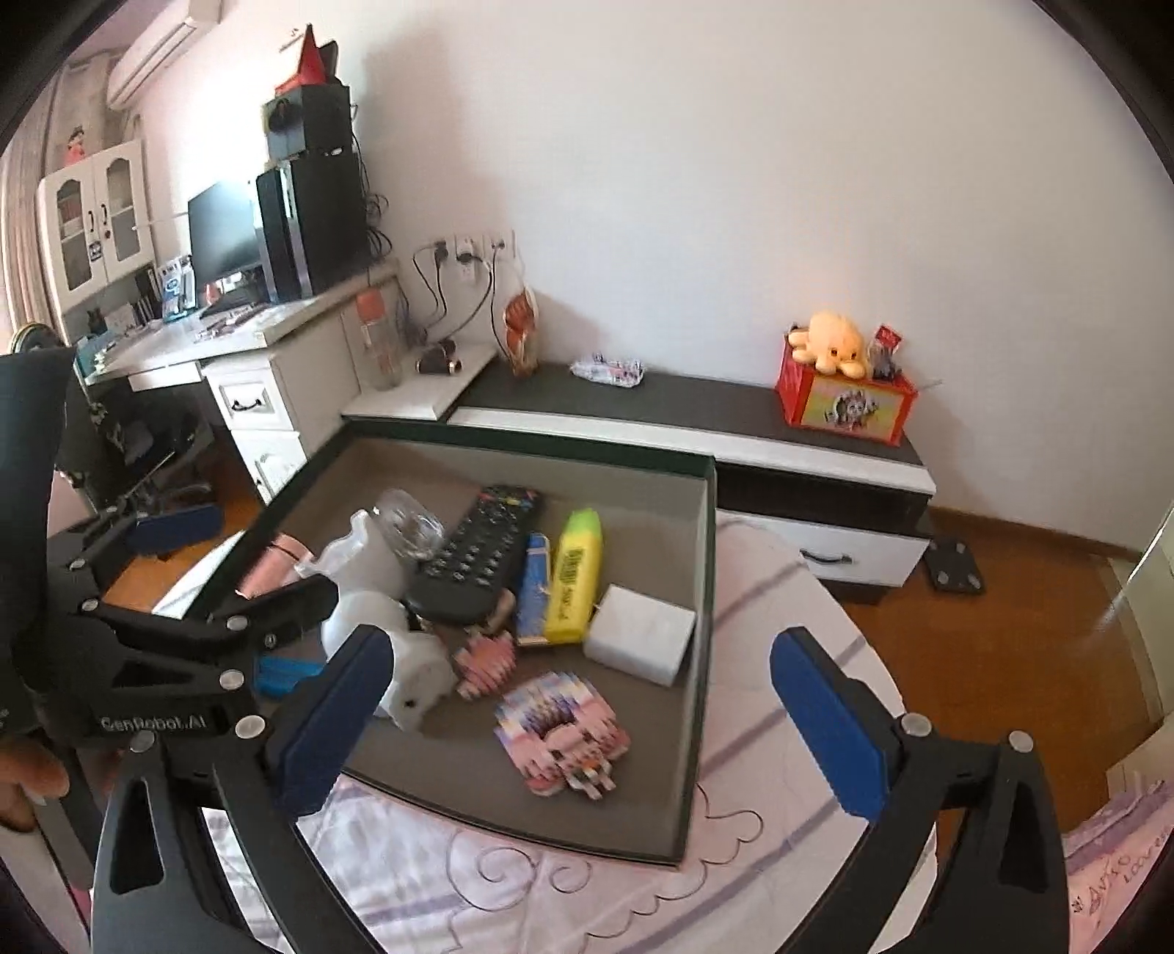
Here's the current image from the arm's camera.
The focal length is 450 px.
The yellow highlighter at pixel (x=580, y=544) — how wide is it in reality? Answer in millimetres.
Roughly 25 mm.
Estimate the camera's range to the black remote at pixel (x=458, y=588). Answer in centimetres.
21.3 cm, roughly.
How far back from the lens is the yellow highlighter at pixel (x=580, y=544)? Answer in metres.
Looks like 0.265 m.
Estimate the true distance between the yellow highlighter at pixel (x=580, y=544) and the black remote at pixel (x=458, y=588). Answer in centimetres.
Close to 8.1 cm.
